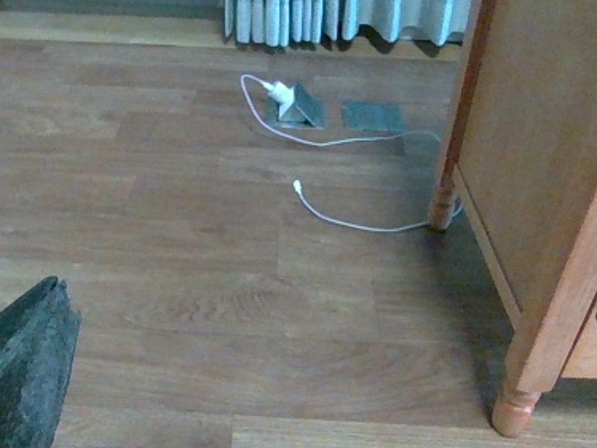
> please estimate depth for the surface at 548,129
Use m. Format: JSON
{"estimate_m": 0.60}
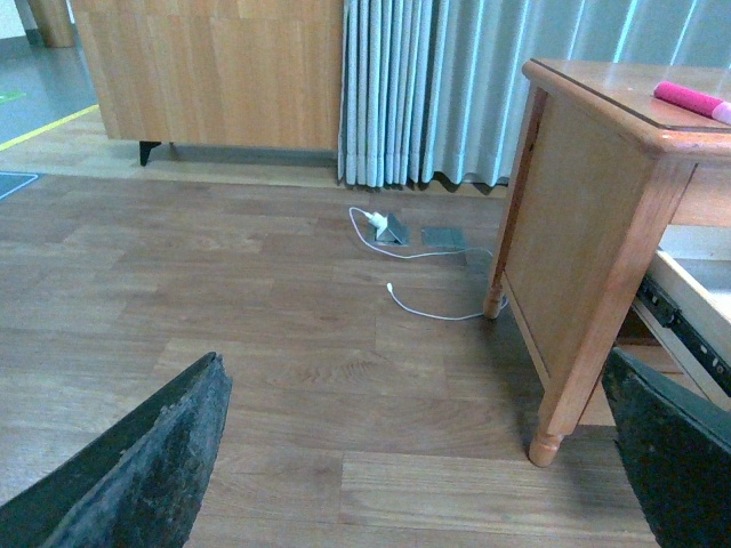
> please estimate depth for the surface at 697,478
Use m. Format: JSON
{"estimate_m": 0.07}
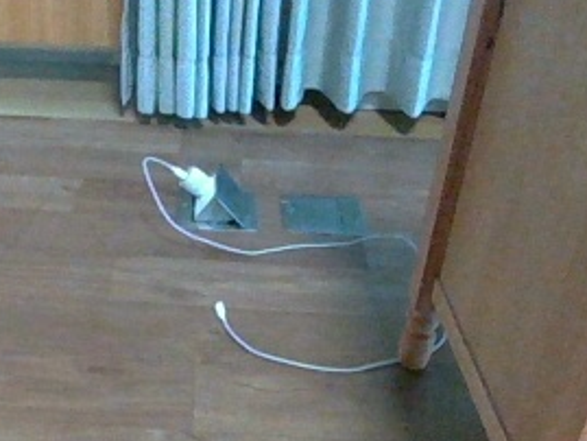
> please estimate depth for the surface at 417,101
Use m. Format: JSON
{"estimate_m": 1.69}
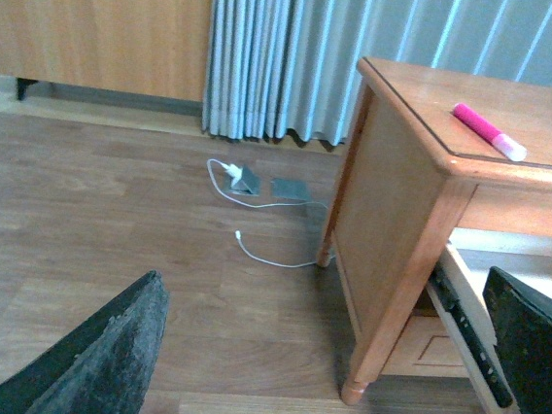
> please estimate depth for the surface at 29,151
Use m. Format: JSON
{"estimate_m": 1.26}
